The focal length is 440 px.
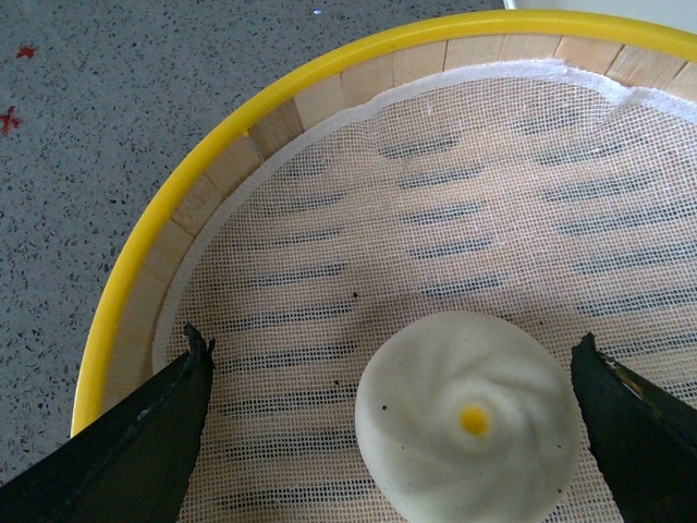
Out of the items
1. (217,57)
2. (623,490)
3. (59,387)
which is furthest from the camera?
(217,57)

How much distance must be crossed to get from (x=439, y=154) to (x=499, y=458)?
10.0cm

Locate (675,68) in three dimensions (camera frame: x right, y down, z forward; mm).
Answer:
(94, -57, 123)

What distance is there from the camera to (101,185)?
0.651 ft

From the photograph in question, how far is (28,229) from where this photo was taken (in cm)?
19.6

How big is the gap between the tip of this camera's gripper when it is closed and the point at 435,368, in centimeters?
1.3

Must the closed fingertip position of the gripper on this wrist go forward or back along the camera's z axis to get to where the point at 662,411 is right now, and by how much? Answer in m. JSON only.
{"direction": "back", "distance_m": 0.027}

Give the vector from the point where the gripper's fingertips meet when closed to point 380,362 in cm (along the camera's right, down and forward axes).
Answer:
(0.0, 0.3, 0.9)

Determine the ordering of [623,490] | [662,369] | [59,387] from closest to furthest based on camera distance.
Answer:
1. [623,490]
2. [662,369]
3. [59,387]

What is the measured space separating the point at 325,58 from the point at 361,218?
51 millimetres

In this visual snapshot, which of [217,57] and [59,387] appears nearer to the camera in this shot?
[59,387]

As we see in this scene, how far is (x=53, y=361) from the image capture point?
17.4cm

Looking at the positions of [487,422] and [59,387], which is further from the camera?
[59,387]

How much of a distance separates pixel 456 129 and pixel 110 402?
135 mm

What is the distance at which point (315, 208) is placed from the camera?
0.150 metres

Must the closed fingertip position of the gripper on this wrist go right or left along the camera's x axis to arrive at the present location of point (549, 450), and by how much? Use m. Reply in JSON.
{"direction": "right", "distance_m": 0.036}

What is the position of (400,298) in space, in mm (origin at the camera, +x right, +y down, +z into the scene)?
(17, 10, 142)

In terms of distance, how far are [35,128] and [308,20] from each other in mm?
147

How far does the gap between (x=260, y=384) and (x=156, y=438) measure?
0.062 metres

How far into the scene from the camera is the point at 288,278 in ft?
0.477

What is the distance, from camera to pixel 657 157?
0.451 feet

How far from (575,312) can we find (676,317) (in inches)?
1.14

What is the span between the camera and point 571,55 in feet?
0.436

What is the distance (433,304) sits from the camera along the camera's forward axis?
0.463ft

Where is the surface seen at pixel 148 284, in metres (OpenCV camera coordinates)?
(-0.056, 0.005, 0.122)

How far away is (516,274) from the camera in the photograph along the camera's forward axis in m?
0.140
